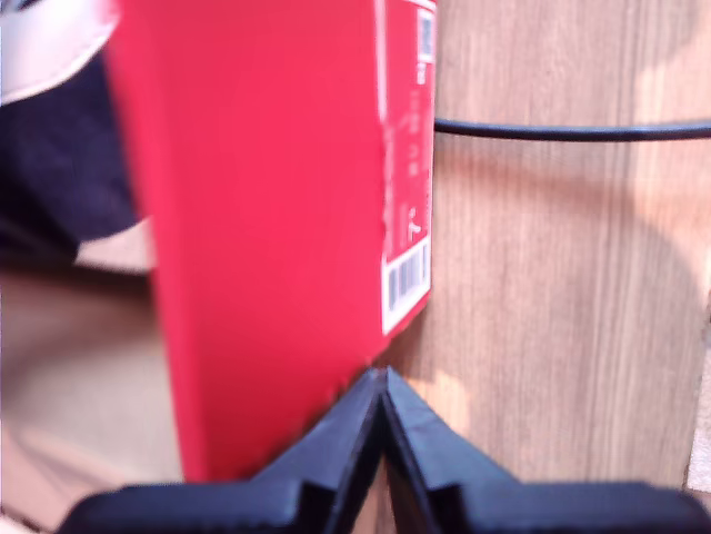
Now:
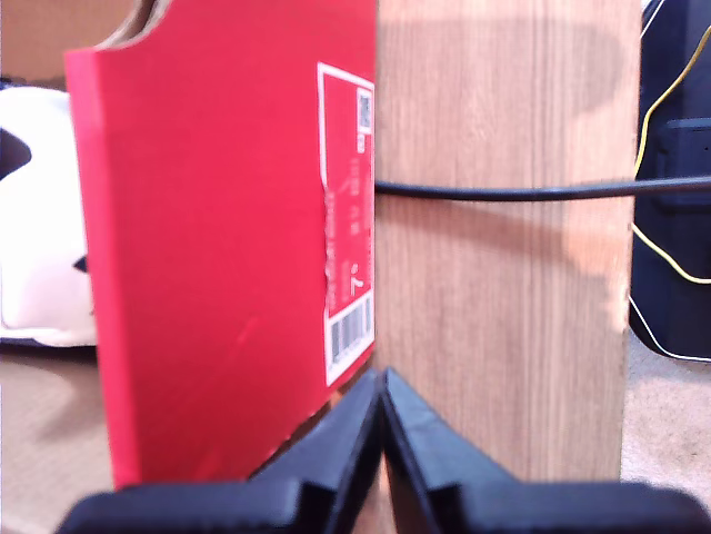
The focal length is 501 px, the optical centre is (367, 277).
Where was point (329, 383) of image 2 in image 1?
[385, 331]
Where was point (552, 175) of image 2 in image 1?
[641, 116]
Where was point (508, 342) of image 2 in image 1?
[577, 301]
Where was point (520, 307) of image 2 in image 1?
[593, 264]
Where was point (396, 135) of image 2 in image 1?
[464, 73]
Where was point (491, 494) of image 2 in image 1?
on the gripper
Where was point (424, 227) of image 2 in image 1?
[491, 176]
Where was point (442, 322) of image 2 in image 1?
[505, 278]
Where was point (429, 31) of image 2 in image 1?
out of view
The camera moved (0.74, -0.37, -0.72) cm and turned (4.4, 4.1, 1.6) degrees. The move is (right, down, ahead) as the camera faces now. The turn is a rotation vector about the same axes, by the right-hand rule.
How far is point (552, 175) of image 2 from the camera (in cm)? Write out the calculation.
Match in image 1: (641, 116)
Lens distortion: small
Corrected for the turn = (641, 116) rotated by (-4.4, -4.1, -1.6) degrees = (587, 156)
Parallax in x = 587 − 552 = 35 px
Pixels from centre = 587 − 367 = 220 px
Depth = (focal length × move right − pixels from centre × move ahead) / parallax = (501 × 0.74 − 220 × (-0.72)) / 35 = (370.74 − (-158.4)) / 35 = 529.14 / 35 = 15.1 cm
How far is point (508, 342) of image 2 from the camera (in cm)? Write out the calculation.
Match in image 1: (577, 301)
Lens distortion: small
Corrected for the turn = (577, 301) rotated by (-4.4, -4.1, -1.6) degrees = (538, 333)
Parallax in x = 538 − 508 = 30 px
Pixels from centre = 538 − 367 = 171 px
Depth = (focal length × move right − pixels from centre × move ahead) / parallax = (501 × 0.74 − 171 × (-0.72)) / 30 = (370.74 − (-123.12)) / 30 = 493.86 / 30 = 16.5 cm
